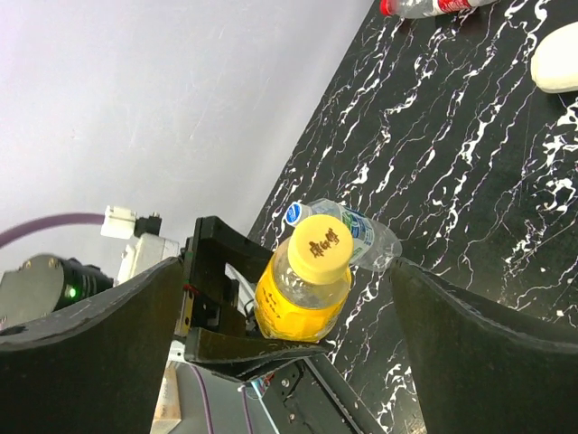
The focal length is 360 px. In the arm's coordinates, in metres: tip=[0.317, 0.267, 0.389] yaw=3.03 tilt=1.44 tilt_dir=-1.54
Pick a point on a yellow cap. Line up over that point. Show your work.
Yellow cap: at (320, 252)
Spot straight below the gripper: (545, 354)
Offset right in the picture ≈ 0.001 m
Offset up in the picture ≈ 0.012 m
Picture right, in the arm's axes = (cos(yaw), sin(yaw)) = (cos(3.03), sin(3.03)) = (-0.994, 0.111)
Picture up, in the arm's axes = (-sin(yaw), cos(yaw)) = (-0.111, -0.994)
Move = offset right × picture right + offset up × picture up = 0.001 × (-0.994, 0.111) + 0.012 × (-0.111, -0.994) = (-0.002, -0.012) m
Goal = tip + move = (0.317, 0.267) + (-0.002, -0.012) = (0.315, 0.255) m
Distance to move = √((-0.002)² + (-0.012)²) = 0.012 m
Lined up already (within 0.02 m)? 0.012 < 0.02, so yes
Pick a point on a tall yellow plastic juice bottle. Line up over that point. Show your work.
Tall yellow plastic juice bottle: at (303, 287)
Spot straight below the gripper: (545, 354)
Offset right in the picture ≈ -0.028 m
Offset up in the picture ≈ 0.007 m
Picture right, in the arm's axes = (cos(yaw), sin(yaw)) = (cos(3.03), sin(3.03)) = (-0.994, 0.111)
Picture up, in the arm's axes = (-sin(yaw), cos(yaw)) = (-0.111, -0.994)
Move = offset right × picture right + offset up × picture up = -0.028 × (-0.994, 0.111) + 0.007 × (-0.111, -0.994) = (0.027, -0.010) m
Goal = tip + move = (0.317, 0.267) + (0.027, -0.010) = (0.344, 0.257) m
Distance to move = √(0.027² + (-0.010)²) = 0.029 m
Lined up already (within 0.02 m)? 0.029 ≥ 0.02, so no
